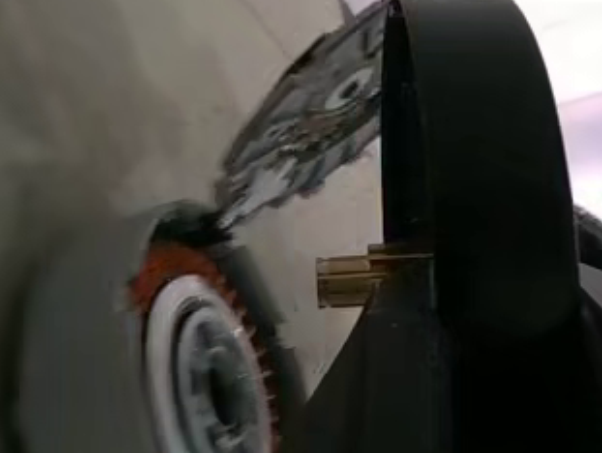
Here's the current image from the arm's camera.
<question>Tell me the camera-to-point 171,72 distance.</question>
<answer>11.1 inches</answer>
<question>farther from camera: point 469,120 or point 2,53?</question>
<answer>point 2,53</answer>
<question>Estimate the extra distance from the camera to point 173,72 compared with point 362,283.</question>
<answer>7.4 inches</answer>
